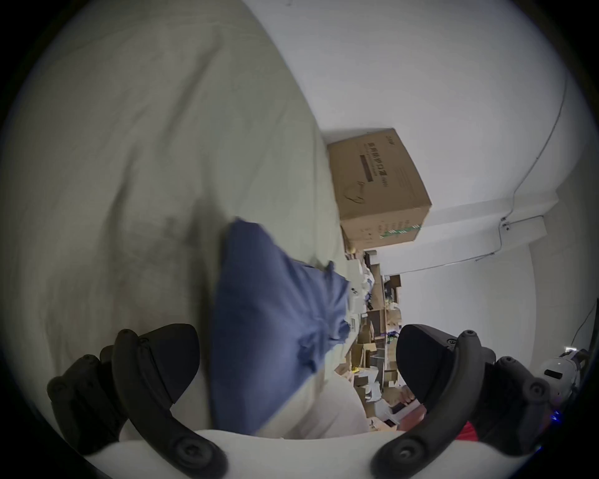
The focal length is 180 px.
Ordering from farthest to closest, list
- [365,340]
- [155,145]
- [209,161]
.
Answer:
[365,340] → [209,161] → [155,145]

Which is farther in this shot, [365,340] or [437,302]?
[437,302]

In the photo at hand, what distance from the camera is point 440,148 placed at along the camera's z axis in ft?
3.296

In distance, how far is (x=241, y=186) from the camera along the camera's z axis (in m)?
0.179

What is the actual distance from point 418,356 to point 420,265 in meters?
3.428

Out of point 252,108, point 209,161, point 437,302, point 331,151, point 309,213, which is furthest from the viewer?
point 437,302

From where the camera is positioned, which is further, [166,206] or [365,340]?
[365,340]

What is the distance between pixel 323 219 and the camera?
0.514 m

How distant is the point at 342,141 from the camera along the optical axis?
3.497 feet

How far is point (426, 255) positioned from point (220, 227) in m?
3.506

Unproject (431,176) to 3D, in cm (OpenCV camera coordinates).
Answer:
(127.6, -62.3, 133.4)

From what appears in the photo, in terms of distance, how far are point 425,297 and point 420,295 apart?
11.2 centimetres

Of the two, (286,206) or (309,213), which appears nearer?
(286,206)

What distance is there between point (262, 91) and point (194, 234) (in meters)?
0.323

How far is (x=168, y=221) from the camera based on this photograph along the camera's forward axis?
0.097m

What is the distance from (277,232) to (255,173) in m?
0.082

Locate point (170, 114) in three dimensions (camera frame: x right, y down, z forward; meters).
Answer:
(-0.106, -0.102, 0.094)

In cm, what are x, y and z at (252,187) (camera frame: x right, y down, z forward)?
(-5.6, -6.3, 19.9)

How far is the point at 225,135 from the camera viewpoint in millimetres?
160

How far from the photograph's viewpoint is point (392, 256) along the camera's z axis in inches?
114.11

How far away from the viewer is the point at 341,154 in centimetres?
102.2

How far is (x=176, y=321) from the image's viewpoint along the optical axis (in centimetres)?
9.0

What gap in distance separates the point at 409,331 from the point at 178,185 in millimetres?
172
